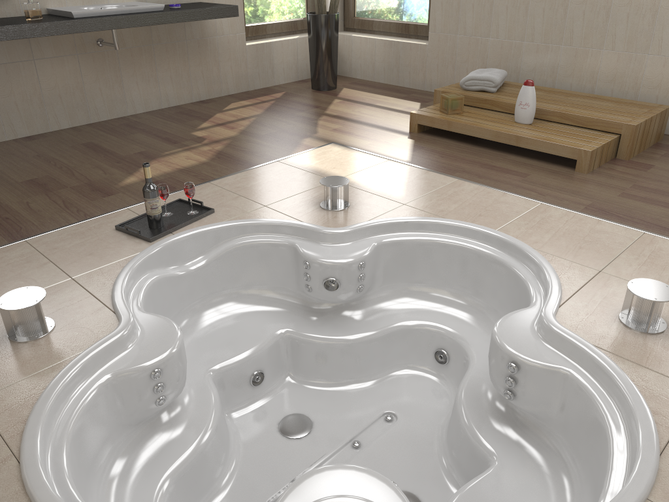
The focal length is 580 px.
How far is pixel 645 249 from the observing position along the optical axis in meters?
2.49

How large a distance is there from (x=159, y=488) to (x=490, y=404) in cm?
122

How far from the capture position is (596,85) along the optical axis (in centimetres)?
421

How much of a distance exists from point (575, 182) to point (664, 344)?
58.5 inches

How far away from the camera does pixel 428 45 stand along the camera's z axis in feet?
16.7

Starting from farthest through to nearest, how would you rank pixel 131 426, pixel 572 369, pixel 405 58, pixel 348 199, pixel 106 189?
pixel 405 58 > pixel 106 189 > pixel 348 199 > pixel 131 426 > pixel 572 369

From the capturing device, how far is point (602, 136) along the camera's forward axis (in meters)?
3.48

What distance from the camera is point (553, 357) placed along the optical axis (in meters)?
1.92

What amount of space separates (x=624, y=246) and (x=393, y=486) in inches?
64.7

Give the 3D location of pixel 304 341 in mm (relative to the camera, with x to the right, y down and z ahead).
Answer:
(-135, 411, 2635)

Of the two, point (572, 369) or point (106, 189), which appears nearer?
point (572, 369)

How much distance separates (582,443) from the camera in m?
1.83

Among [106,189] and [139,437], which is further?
[106,189]

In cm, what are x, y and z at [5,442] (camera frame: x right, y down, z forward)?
(-89, 52, 156)

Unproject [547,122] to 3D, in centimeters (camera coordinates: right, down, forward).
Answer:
(138, -84, 377)

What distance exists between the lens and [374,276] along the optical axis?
9.01 feet

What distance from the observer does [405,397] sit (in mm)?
2618

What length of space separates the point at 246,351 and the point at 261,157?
1518mm

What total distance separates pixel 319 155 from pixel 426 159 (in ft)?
2.19

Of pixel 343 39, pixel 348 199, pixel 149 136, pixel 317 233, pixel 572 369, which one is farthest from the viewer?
pixel 343 39

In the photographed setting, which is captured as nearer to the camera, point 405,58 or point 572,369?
point 572,369

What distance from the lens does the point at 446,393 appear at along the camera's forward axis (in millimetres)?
2636

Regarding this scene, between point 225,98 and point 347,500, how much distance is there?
4308 millimetres
